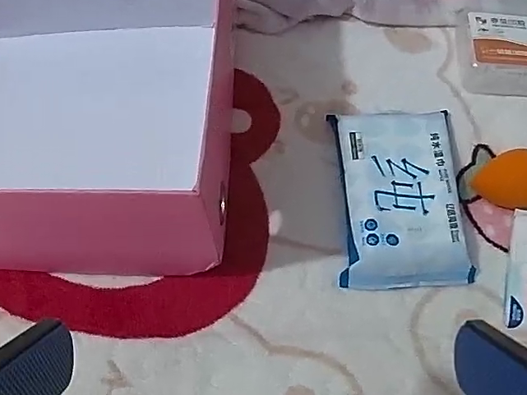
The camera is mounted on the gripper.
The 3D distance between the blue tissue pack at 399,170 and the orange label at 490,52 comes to 116mm.
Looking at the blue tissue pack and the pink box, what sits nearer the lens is the blue tissue pack.
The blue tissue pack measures 73mm across.
